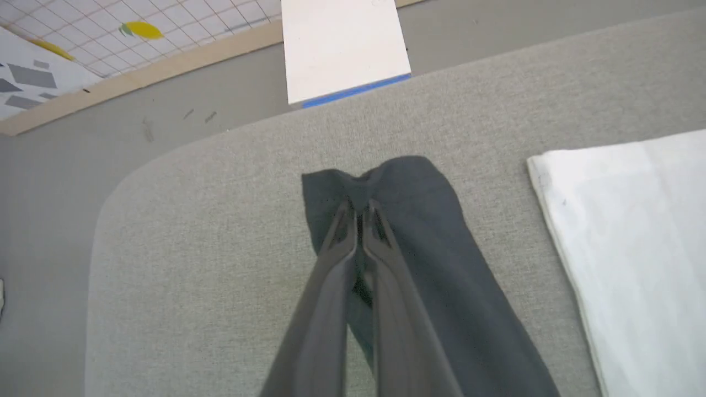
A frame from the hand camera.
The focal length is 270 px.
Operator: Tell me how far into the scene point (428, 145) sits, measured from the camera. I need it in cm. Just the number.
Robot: 18.5
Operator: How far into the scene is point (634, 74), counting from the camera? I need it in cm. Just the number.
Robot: 16.5
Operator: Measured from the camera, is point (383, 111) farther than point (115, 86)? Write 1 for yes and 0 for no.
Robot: 0
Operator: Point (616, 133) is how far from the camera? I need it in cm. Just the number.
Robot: 15.7
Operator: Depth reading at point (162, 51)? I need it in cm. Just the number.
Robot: 68.2
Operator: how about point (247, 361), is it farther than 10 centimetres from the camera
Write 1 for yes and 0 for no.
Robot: 1
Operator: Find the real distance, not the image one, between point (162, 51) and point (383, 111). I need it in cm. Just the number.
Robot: 75.7
